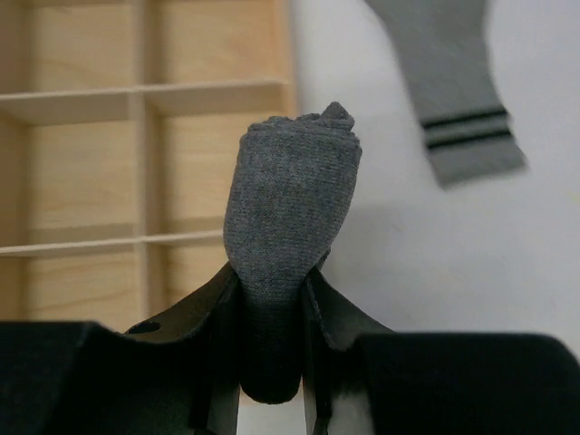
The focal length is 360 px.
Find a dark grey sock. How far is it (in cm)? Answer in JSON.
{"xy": [294, 176], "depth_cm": 10.9}
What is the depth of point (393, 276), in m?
0.291
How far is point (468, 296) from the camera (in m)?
0.292
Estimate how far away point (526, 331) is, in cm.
29.0
